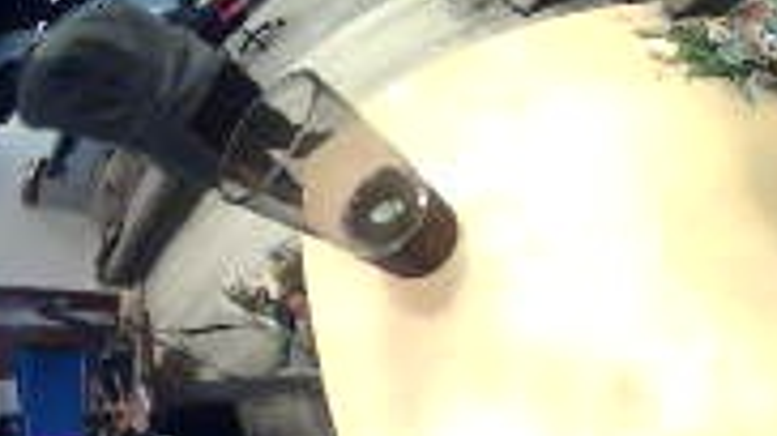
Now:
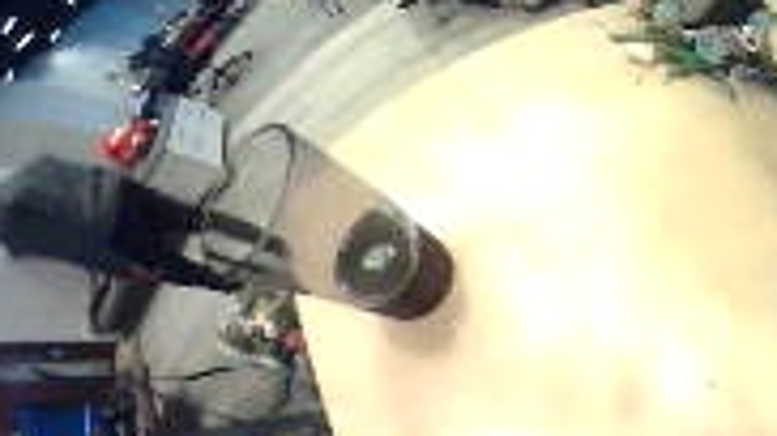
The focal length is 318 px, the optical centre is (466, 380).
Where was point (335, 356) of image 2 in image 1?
[334, 309]
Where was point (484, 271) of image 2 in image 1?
[487, 241]
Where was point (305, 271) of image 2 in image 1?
[313, 213]
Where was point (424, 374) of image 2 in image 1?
[422, 334]
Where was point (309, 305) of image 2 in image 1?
[314, 255]
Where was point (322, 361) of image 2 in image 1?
[321, 312]
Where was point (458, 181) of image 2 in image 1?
[475, 153]
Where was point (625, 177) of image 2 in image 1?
[638, 164]
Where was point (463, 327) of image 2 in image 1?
[463, 292]
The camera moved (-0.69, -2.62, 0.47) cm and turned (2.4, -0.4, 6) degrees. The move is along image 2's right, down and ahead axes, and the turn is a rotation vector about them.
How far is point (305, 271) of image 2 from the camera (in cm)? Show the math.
Match in image 1: (313, 213)
Lens distortion: too large to triangulate
Depth ≈ 21.7 cm
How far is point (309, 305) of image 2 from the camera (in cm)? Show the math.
Match in image 1: (314, 255)
Lens distortion: too large to triangulate
Depth ≈ 47.5 cm
